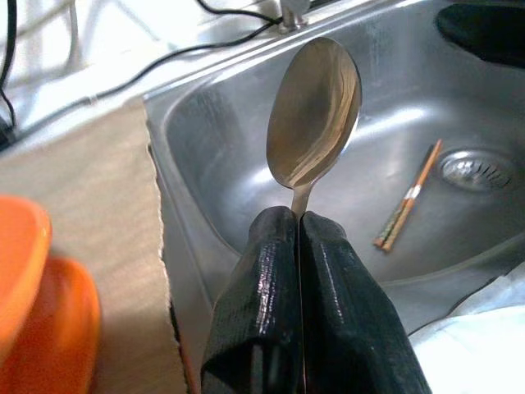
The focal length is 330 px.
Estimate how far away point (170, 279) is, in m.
0.180
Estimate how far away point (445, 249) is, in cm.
37.0
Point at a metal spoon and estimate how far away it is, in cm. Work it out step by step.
Pixel: (316, 115)
Opposite edges: (281, 184), (343, 48)
Size in pixels = sqrt((343 - 281)**2 + (184 - 48)**2) = 149 px
Real size ~ 5.5 cm
Depth = focal length * real size / size in pixels = 330 * 5.5 / 149 = 12.2 cm
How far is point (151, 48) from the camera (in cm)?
46.0
